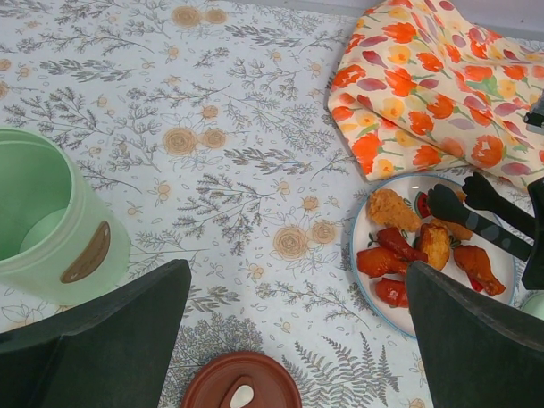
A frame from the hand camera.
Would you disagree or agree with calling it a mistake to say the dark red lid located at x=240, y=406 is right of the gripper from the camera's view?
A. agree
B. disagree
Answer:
A. agree
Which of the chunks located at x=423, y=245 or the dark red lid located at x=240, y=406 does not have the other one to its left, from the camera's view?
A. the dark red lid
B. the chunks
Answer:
A. the dark red lid
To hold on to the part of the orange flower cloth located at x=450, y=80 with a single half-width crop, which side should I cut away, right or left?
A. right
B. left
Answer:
B. left
